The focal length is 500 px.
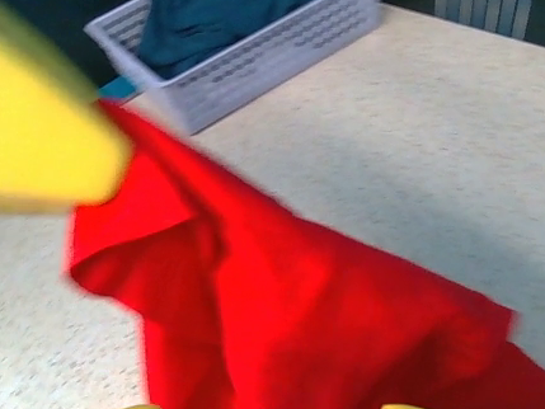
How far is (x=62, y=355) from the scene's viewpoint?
0.438m

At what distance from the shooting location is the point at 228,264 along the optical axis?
12.9 cm

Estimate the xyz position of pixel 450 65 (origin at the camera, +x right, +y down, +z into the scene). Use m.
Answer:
(0.212, -0.165, 0.611)

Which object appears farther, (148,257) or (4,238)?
(4,238)

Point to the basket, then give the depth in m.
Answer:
(275, 37), 0.611 m

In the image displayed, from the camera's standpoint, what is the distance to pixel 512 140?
506mm

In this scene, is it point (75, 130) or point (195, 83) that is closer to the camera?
point (75, 130)

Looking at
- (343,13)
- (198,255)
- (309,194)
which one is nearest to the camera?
(198,255)

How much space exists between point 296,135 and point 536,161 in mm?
249

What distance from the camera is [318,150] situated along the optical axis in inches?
21.87

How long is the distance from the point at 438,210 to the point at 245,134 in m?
0.248

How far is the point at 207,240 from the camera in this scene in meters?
0.126

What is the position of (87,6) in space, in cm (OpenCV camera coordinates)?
(-25.8, -27.4, 70.6)

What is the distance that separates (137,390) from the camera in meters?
0.400

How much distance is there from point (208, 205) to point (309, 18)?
556 millimetres

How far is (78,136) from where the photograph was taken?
4.17 inches

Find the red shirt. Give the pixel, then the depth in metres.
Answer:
[289, 316], 0.129 metres

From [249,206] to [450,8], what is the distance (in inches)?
25.27

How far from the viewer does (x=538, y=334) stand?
36.5 centimetres
